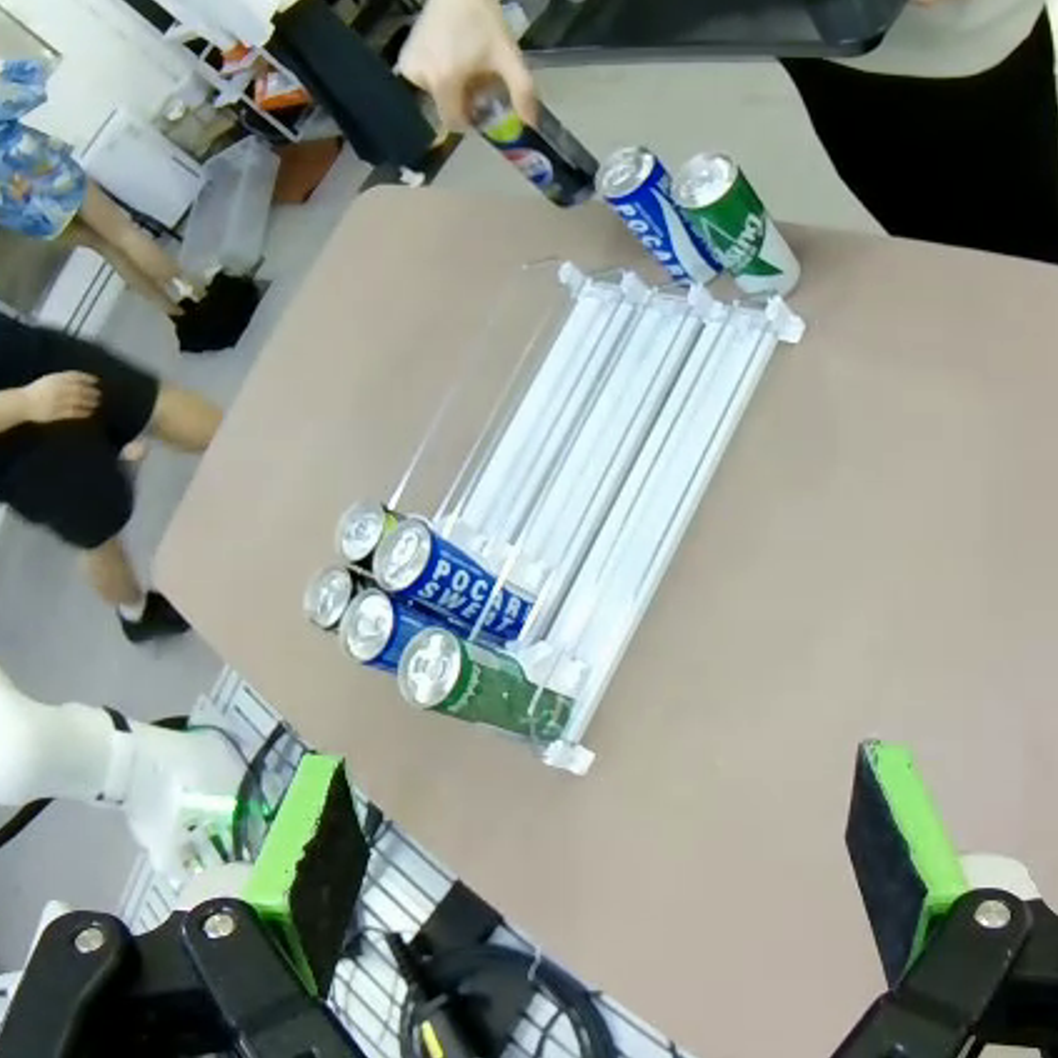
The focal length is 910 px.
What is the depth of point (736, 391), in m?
0.687
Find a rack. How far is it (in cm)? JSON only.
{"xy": [576, 491], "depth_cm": 73.5}
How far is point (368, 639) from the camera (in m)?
0.597
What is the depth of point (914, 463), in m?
0.600
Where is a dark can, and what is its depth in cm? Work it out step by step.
Position in the image: (418, 566)
Edge pixels: (433, 612), (472, 556)
Size in pixels = √((472 - 433)² + (612 - 556)²) = 68 px
Physical size ≈ 4.8 cm
Depth = focal length × physical size / size in pixels = 910 × 4.8 / 68 = 64.2 cm
